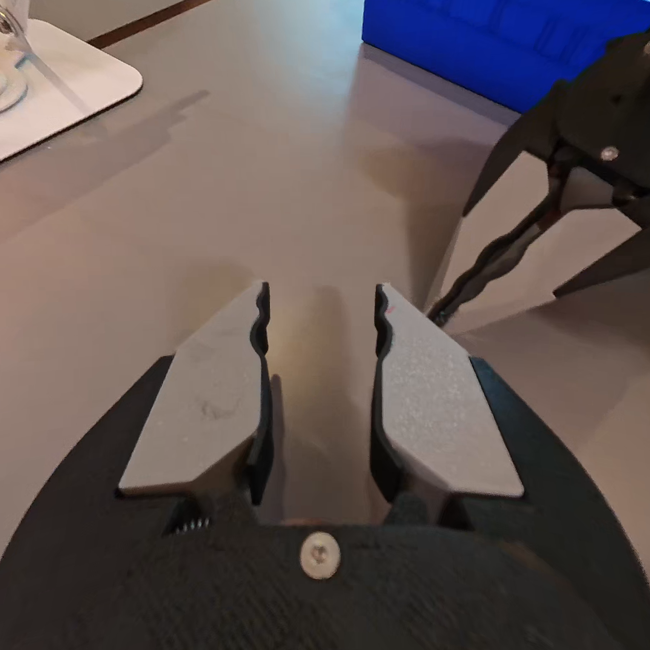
(1) From where this photo was taken, how far away is the spot at (194, 236)?
Solution: 227 mm
(2) How far away from the viewer does the spot at (35, 545) sit?
Solution: 55 mm
(3) distance camera the spot at (257, 168)
Solution: 265 mm
(4) how far is the spot at (483, 612) from the spot at (635, 430) in real life
Solution: 217 mm
